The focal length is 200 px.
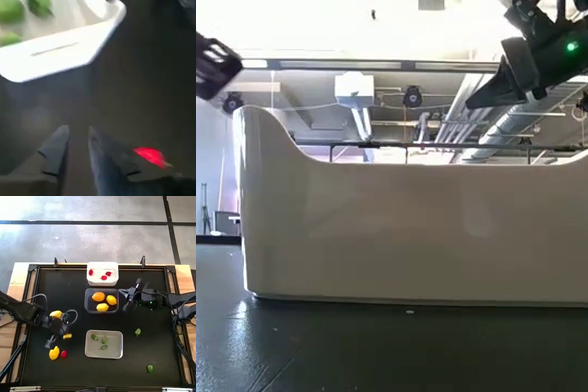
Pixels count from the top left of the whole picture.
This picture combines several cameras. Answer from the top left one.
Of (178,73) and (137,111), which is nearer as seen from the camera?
(137,111)

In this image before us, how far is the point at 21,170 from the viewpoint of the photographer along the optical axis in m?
0.057

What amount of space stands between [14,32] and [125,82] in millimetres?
151

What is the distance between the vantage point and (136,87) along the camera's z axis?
0.260m

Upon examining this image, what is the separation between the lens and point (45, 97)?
23.0 centimetres

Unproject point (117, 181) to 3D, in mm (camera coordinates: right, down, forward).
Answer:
(6, 27, 67)

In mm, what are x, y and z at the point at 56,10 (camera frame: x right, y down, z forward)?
(-55, -115, 262)

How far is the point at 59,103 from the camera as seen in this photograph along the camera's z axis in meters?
0.231

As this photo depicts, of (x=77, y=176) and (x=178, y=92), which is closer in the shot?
(x=77, y=176)

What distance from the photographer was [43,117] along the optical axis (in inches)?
8.76

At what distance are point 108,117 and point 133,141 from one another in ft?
0.129

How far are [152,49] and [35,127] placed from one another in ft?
0.595

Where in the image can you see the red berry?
(149, 155)

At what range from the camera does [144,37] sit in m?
0.285

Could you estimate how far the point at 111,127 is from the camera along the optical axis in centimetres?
23.7

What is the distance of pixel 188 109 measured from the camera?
0.873ft

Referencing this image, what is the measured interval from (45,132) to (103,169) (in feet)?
0.492

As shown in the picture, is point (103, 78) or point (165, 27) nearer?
point (103, 78)
